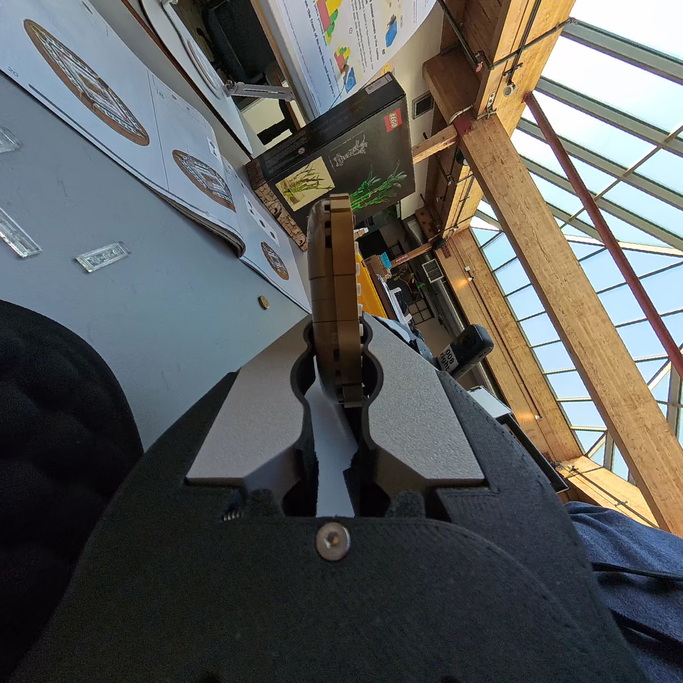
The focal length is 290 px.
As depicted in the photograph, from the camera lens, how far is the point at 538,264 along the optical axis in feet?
13.620

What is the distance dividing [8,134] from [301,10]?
1.416 ft

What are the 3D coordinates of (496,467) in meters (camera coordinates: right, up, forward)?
(0.035, -0.029, 0.066)

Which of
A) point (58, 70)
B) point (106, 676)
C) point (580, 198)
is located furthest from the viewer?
point (580, 198)

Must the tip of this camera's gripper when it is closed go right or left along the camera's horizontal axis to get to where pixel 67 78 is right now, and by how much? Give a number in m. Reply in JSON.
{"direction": "left", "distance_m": 0.168}

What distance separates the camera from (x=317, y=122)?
44.4 centimetres

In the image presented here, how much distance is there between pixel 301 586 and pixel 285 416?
39 mm

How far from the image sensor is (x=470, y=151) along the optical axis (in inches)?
175.68

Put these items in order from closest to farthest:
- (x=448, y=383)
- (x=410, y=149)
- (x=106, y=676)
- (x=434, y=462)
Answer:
(x=106, y=676) → (x=434, y=462) → (x=448, y=383) → (x=410, y=149)

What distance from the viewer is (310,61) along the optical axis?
16.93 inches

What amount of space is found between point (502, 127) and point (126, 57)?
575.8 centimetres

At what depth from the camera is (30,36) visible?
0.533ft

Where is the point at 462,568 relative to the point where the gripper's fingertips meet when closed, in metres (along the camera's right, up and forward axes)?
(0.020, -0.051, -0.106)

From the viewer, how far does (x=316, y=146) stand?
43.4 centimetres

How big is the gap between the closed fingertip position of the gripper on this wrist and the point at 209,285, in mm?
136

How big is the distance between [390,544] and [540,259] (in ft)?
16.898

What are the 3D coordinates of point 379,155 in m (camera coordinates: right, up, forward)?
(0.064, 0.310, 0.479)

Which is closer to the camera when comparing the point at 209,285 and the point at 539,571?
the point at 539,571

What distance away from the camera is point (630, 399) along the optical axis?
3796 mm

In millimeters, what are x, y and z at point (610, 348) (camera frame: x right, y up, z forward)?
(3647, -94, 3883)

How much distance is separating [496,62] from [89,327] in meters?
5.218

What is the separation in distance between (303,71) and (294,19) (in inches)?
2.24

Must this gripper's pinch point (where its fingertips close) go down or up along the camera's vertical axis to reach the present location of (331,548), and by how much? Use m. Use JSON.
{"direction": "down", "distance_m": 0.052}

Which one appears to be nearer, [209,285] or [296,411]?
[296,411]

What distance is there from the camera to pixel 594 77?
153.52 inches

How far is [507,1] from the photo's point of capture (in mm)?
2937
